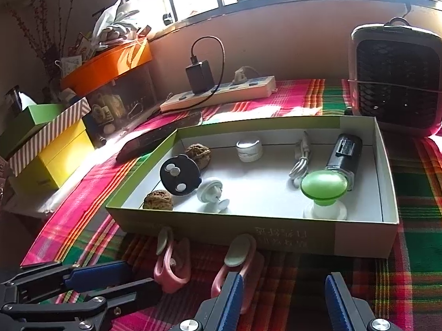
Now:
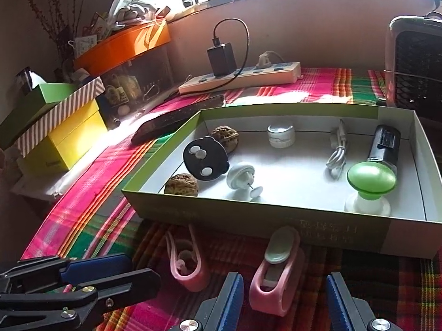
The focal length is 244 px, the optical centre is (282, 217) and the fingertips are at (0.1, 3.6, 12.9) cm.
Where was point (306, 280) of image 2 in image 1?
[265, 282]
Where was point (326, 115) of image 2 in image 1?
[291, 128]
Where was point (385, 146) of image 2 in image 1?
[343, 154]
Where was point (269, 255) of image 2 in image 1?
[227, 260]
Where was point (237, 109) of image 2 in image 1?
[209, 127]
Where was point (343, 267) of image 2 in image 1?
[299, 269]
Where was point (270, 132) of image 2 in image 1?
[238, 147]
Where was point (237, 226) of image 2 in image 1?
[206, 236]
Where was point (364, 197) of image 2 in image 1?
[318, 204]
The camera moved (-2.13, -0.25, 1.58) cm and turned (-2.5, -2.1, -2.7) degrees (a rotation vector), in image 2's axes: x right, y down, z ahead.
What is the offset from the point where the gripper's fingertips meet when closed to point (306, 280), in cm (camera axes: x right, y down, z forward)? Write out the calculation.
Match in image 1: (265, 282)
Lens distortion: small
Corrected for the turn = (265, 282) rotated by (2.5, 2.1, 2.7) degrees = (271, 270)
Shift in x = 271 − 306 = -35 px
Pixels from centre = 271 − 282 = -11 px
Depth = (focal length × move right − pixels from centre × move ahead) ÷ shift = (244 × (-2.13) − (-11) × 1.58) ÷ (-35) = (-519.72 − (-17.38)) ÷ (-35) = -502.34 ÷ (-35) = 14.4 cm
Right of the camera = (x − centre x) × depth ÷ focal length = (306 − 282) × 14.4 ÷ 244 = 1.4 cm
Down from the camera = (y − centre y) × depth ÷ focal length = (280 − 217) × 14.4 ÷ 244 = 3.7 cm
Offset = (right, down, depth) − fingertips = (1.4, 3.7, 14.4) − (0.1, 3.6, 12.9) = (1.3, 0.1, 1.5) cm
If I closed now, would that point be between the fingertips? maybe
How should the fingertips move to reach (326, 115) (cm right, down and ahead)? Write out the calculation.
Match in image 1: (291, 128)
Lens distortion: too large to triangulate
Depth by eye ≈ 22.8 cm
Right of the camera ≈ 4.5 cm
Down from the camera ≈ -10.3 cm
Offset = (right, down, depth) − fingertips = (4.5, -10.3, 22.8) − (0.1, 3.6, 12.9) = (4.4, -13.9, 9.9) cm
If I closed now, would that point be between the fingertips? no
